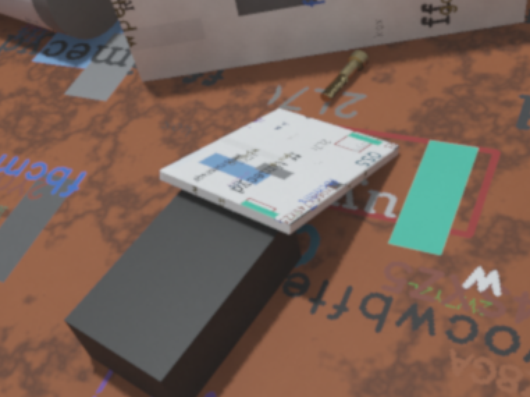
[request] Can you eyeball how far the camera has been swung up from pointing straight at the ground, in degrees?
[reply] 43 deg
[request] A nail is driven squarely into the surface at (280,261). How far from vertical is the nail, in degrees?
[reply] 90 deg
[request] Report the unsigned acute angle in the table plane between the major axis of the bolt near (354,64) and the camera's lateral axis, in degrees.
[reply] 54 deg
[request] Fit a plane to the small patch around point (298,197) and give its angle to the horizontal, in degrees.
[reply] 22 deg
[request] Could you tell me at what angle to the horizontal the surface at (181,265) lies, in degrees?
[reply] 0 deg
